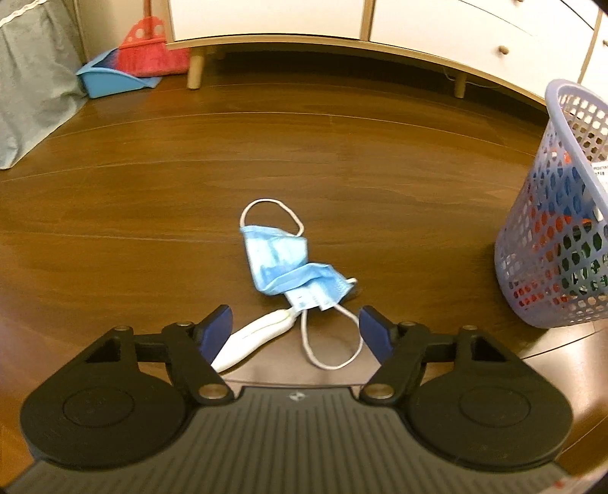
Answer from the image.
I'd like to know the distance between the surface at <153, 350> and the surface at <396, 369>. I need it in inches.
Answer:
3.0 inches
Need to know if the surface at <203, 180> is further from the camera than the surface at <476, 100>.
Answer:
no
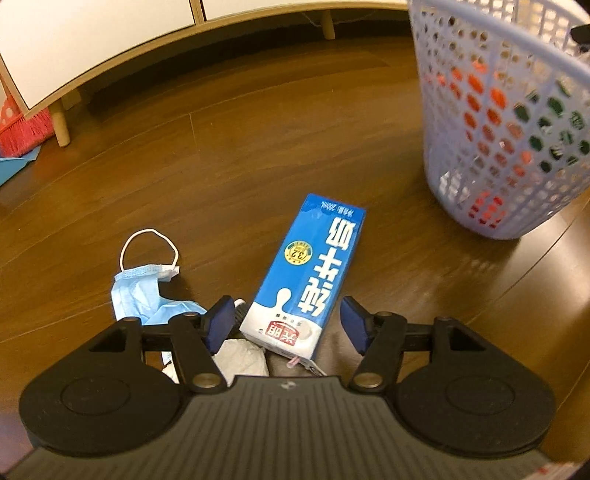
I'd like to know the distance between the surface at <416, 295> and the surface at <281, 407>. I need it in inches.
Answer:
7.0 inches
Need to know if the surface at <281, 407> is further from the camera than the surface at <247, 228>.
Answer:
no
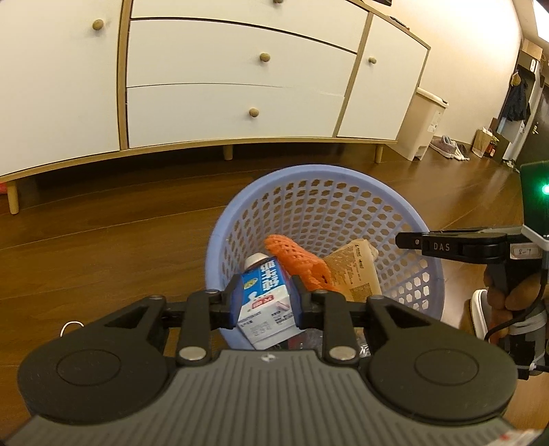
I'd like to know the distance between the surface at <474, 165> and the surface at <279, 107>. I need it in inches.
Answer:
84.0 inches
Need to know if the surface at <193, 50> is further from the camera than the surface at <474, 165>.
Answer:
no
